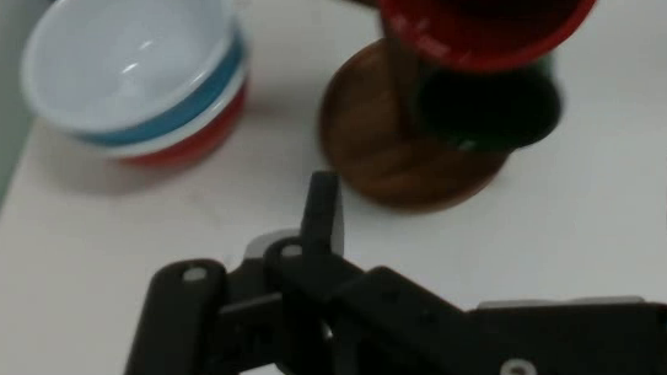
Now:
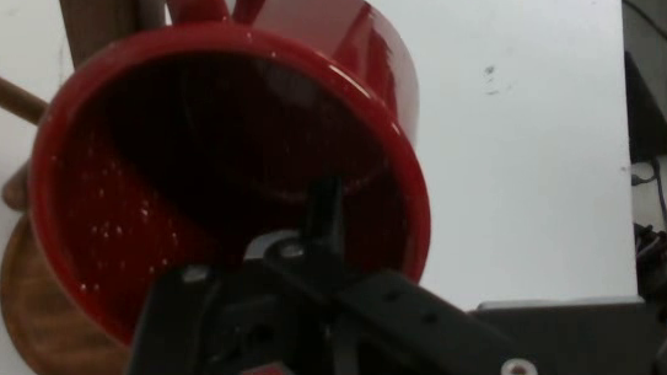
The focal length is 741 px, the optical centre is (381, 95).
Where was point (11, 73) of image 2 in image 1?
[282, 15]
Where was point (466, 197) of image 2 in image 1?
[653, 16]
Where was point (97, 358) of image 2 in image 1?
[404, 170]
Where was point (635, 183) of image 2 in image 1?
out of view
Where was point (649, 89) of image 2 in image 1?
out of view
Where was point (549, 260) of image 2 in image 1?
out of view
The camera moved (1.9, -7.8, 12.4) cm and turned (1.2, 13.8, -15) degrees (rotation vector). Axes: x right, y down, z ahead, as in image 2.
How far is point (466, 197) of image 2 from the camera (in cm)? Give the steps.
Match in image 1: (653, 16)
Lens distortion: small
Without the rotation = (653, 16) rotated by (-1.2, -13.8, 15) degrees = (474, 82)
Shift in y = 82 - 197 = -115 px
Pixels from centre = 82 - 95 = -13 px
Depth = (focal length · move down - pixels from centre · move ahead) / shift = (741 · (-7.8) - (-13) · 12.4) / (-115) = (-5779.8 - (-161.2)) / (-115) = -5618.6 / (-115) = 48.9 cm
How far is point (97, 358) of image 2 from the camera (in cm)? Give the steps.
Match in image 1: (404, 170)
Lens distortion: small
Without the rotation = (404, 170) rotated by (-1.2, -13.8, 15) degrees = (202, 167)
Shift in y = 167 - 358 = -191 px
Pixels from centre = 167 - 95 = 72 px
Depth = (focal length · move down - pixels from centre · move ahead) / shift = (741 · (-7.8) - 72 · 12.4) / (-191) = (-5779.8 - 892.8) / (-191) = -6672.6 / (-191) = 34.9 cm
